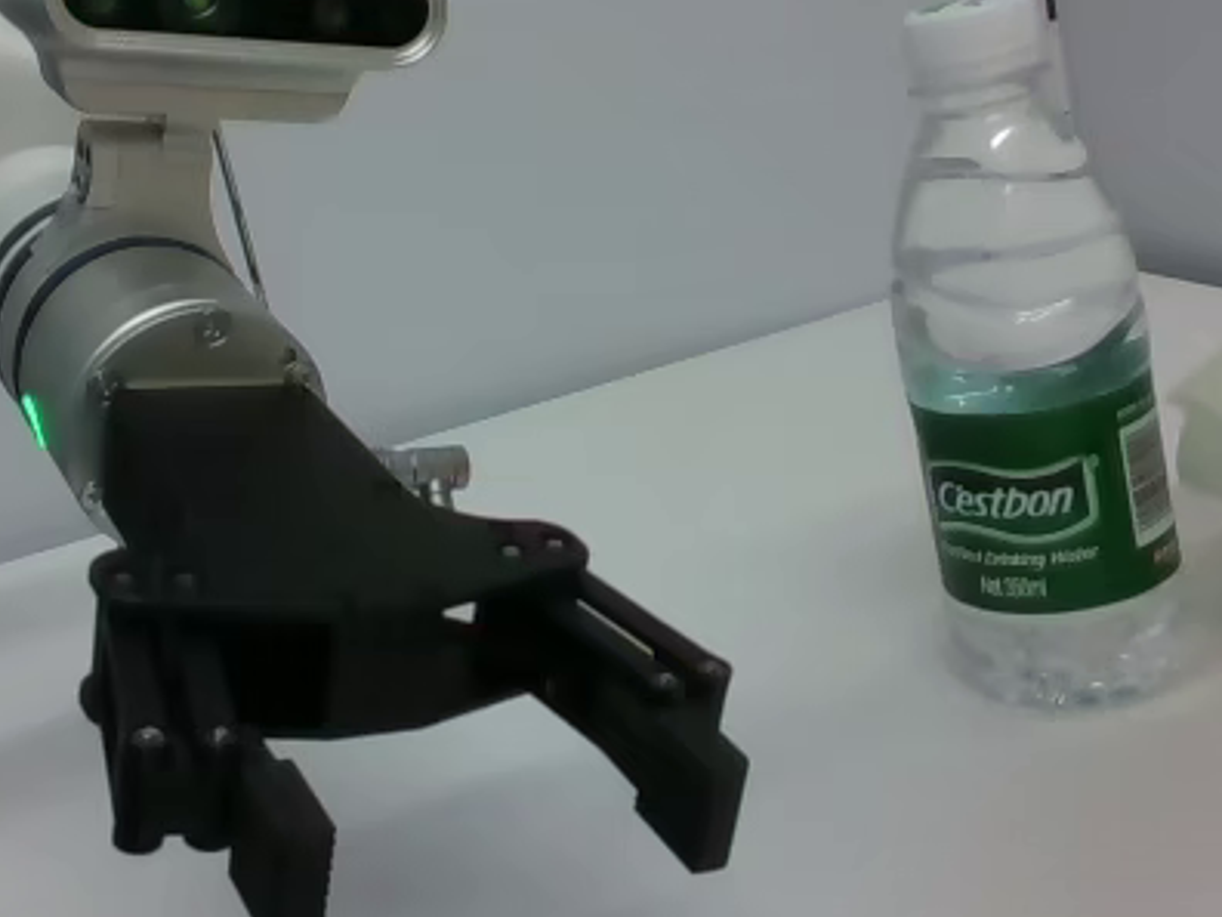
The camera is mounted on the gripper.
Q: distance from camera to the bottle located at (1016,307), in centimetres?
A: 45.0
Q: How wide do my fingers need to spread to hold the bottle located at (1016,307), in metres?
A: 0.057
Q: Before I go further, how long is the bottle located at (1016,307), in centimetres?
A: 17.7
